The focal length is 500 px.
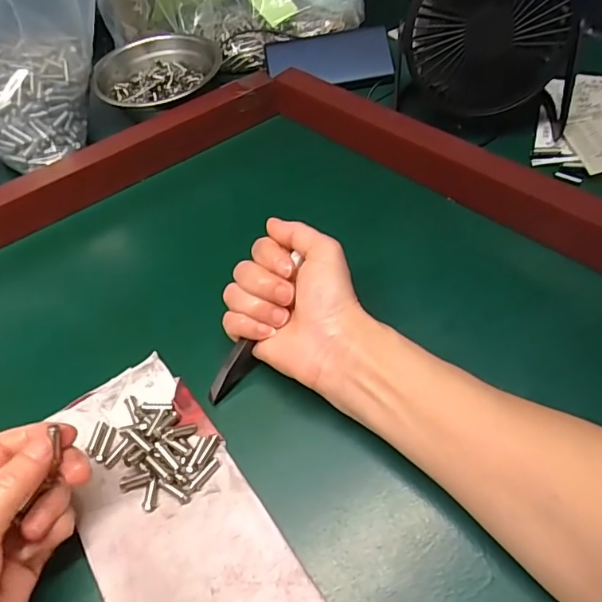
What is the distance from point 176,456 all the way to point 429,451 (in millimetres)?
142

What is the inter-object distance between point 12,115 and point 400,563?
0.444m

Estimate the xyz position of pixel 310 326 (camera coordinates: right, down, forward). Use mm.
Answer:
(5, 14, 284)

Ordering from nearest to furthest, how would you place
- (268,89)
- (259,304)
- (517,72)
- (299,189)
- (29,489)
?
(29,489) < (259,304) < (517,72) < (268,89) < (299,189)

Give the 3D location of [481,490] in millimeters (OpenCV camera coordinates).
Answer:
(85, 89, 244)

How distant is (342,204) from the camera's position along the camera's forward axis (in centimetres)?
50.2

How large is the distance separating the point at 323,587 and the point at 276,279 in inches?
6.48

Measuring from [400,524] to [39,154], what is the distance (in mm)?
415

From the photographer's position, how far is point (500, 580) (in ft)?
0.819

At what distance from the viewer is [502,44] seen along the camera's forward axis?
0.386 metres

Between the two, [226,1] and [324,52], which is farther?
[226,1]

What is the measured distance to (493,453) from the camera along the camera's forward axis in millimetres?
241

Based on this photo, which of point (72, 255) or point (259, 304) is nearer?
point (259, 304)

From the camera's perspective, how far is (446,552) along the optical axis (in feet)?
0.852

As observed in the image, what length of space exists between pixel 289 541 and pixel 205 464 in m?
0.063

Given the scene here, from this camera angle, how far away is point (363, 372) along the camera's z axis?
0.273m

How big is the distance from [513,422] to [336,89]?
13.74 inches

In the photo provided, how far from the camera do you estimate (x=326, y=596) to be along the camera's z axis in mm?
252

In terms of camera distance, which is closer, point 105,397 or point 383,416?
point 383,416

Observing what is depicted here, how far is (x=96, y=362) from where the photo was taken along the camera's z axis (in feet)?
1.909

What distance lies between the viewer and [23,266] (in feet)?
1.684

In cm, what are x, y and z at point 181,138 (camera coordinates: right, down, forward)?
(-10.9, -14.9, 45.1)

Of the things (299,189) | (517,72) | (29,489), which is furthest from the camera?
(299,189)
